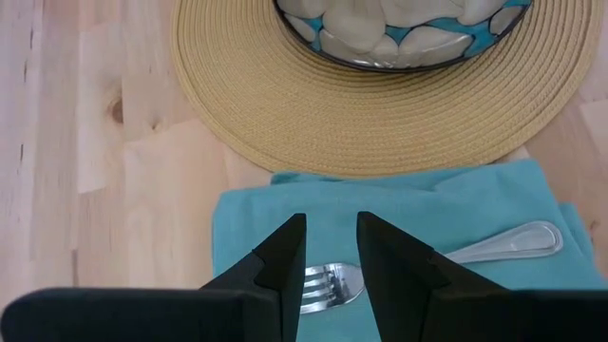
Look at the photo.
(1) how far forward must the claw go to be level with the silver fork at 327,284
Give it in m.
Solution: 0.065 m.
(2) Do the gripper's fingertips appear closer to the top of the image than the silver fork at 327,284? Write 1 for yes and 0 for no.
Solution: 1.
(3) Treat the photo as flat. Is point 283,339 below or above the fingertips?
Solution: Below.
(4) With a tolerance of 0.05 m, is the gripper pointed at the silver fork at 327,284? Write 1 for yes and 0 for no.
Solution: 0
